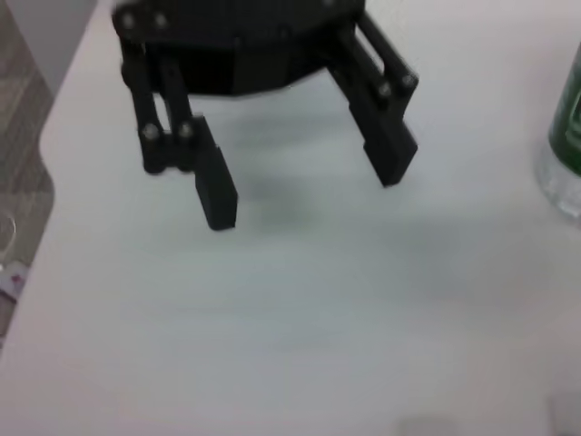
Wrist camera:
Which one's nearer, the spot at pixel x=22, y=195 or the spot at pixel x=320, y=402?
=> spot at pixel x=320, y=402
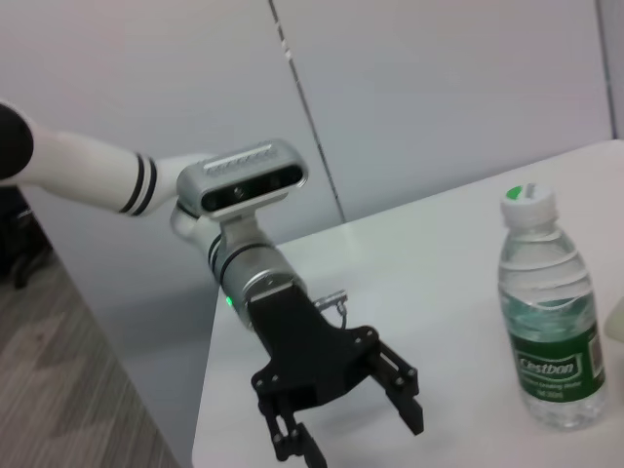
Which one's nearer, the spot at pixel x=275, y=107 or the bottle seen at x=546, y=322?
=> bottle seen at x=546, y=322
